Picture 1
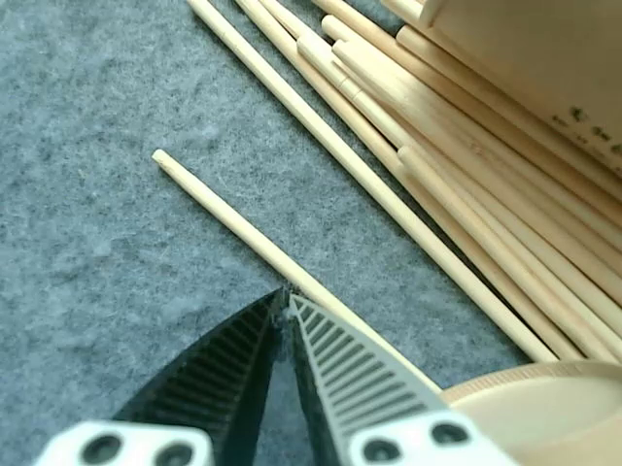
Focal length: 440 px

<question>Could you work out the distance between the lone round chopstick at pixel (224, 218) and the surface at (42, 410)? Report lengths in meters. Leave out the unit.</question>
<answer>0.083</answer>
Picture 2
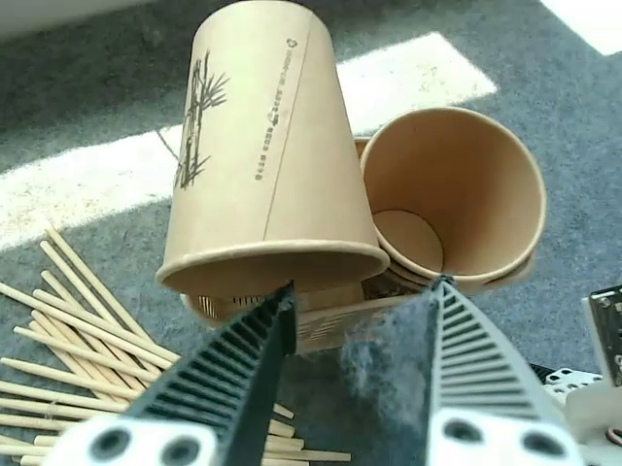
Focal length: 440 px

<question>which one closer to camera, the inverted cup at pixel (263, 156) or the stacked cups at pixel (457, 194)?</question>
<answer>inverted cup</answer>
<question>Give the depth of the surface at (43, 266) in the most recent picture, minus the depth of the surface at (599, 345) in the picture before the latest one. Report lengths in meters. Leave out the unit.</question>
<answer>0.193</answer>
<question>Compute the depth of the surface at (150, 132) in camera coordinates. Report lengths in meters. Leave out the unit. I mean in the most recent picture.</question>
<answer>0.369</answer>
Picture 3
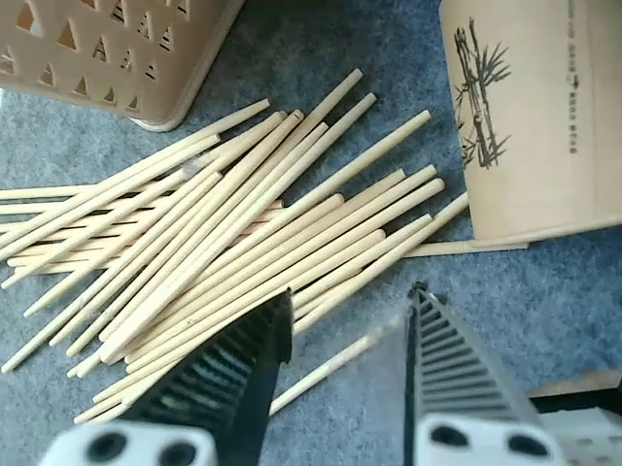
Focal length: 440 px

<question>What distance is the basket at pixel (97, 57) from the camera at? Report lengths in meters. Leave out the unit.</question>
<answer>0.161</answer>
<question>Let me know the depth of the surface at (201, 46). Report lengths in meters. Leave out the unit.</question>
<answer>0.205</answer>
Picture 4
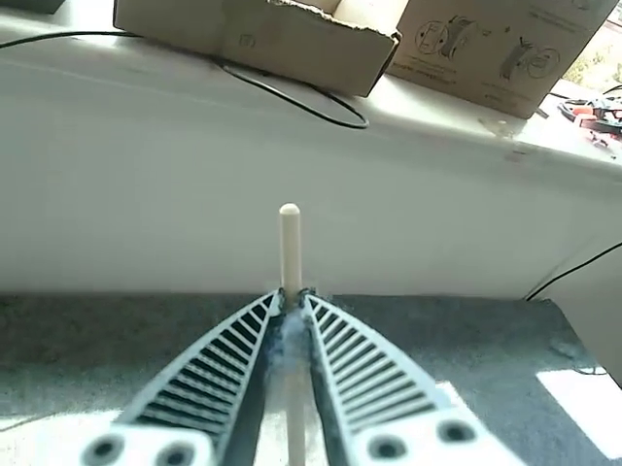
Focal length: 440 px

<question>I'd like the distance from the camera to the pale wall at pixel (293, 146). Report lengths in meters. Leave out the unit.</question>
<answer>0.389</answer>
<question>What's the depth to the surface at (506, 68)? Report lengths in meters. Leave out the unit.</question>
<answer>0.443</answer>
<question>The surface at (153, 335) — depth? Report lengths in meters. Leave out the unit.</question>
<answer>0.454</answer>
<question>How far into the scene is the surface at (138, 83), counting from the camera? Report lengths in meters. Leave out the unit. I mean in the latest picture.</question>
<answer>0.298</answer>
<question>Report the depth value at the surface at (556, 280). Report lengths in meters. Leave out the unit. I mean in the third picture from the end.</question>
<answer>0.366</answer>
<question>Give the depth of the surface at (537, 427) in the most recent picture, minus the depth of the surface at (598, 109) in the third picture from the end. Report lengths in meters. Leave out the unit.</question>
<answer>0.082</answer>
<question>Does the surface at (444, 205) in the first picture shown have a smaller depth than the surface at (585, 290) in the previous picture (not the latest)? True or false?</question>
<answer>true</answer>
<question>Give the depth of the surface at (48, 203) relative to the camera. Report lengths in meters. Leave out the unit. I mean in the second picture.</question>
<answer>0.335</answer>
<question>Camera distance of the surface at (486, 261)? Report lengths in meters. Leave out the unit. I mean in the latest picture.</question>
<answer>0.610</answer>
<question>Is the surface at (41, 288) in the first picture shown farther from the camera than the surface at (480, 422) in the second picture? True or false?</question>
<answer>true</answer>
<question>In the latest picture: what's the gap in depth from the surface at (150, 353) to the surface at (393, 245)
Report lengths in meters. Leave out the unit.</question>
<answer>0.097</answer>
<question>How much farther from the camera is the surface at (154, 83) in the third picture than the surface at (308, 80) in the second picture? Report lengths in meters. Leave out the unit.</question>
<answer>0.046</answer>
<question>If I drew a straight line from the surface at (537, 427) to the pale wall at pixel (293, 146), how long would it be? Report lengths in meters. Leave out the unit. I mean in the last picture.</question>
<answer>0.445</answer>
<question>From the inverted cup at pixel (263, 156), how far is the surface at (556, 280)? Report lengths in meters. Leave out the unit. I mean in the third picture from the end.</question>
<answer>0.327</answer>
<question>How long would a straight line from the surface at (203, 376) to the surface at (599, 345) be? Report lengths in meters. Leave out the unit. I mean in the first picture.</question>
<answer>0.108</answer>
